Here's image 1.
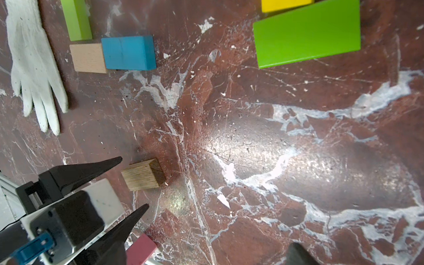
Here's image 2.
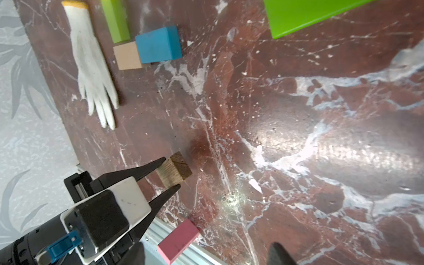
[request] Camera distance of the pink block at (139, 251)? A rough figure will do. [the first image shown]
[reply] 32 cm
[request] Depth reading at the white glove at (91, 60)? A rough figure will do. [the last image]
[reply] 36 cm
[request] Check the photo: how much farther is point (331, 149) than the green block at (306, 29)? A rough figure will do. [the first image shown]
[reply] 3 cm
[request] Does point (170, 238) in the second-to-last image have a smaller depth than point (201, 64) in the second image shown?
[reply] No
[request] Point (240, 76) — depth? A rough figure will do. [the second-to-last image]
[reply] 18 cm
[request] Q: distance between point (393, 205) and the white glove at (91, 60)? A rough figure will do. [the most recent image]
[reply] 42 cm
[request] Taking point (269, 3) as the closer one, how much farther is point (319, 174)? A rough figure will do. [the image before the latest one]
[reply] 4 cm
